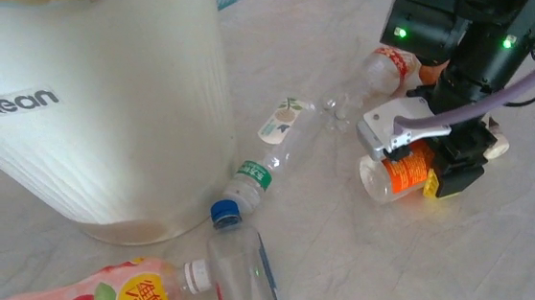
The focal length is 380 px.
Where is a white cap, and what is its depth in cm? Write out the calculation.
Location: (197, 275)
Endpoints: (193, 261), (200, 291)
Apparent size = √((200 - 193)² + (291 - 261)²) = 31 px
Actual size ≈ 3.0 cm
Depth = focal length · actual size / apparent size = 380 · 3.0 / 31 = 36.8 cm
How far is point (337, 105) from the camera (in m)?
0.480
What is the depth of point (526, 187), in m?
0.455
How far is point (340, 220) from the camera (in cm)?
43.5
